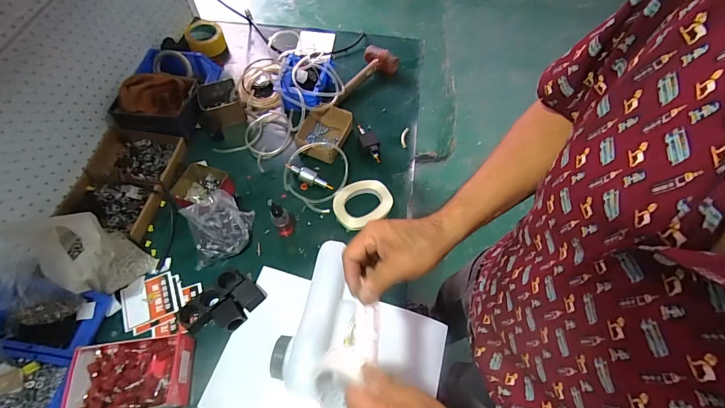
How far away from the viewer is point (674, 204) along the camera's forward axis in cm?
19.9

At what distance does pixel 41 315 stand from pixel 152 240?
0.217 metres

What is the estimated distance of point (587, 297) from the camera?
254mm

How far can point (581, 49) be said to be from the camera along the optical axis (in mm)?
348

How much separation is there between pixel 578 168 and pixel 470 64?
231.7 centimetres

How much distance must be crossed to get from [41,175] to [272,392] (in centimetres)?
62.1

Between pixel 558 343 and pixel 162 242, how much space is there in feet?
2.515

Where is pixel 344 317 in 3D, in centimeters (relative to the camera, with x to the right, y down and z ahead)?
(-3.1, 19.4, 61.7)

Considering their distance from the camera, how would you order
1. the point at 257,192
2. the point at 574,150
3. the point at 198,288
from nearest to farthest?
the point at 574,150
the point at 198,288
the point at 257,192

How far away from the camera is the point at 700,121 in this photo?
0.649 ft

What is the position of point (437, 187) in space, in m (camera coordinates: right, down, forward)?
(0.362, -0.079, 1.730)

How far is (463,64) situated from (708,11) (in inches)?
91.51

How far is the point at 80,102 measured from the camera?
777 millimetres

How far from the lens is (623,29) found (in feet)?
1.035

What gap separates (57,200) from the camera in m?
0.754

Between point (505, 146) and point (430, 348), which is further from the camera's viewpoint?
point (430, 348)

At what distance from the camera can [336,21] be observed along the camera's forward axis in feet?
7.600

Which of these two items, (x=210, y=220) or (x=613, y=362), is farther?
(x=210, y=220)

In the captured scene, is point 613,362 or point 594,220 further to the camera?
point 594,220

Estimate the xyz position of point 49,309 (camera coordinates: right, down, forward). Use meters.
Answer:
(-0.568, 0.191, 0.654)

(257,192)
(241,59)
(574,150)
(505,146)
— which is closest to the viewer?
(574,150)

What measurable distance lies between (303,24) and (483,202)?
2254mm

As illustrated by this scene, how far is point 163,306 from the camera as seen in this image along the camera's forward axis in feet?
2.331
